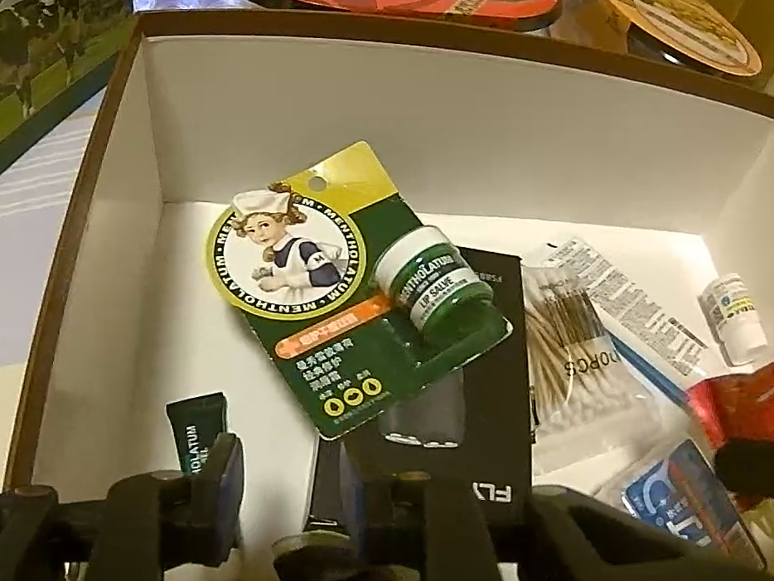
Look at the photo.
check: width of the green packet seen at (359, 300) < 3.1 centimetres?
no
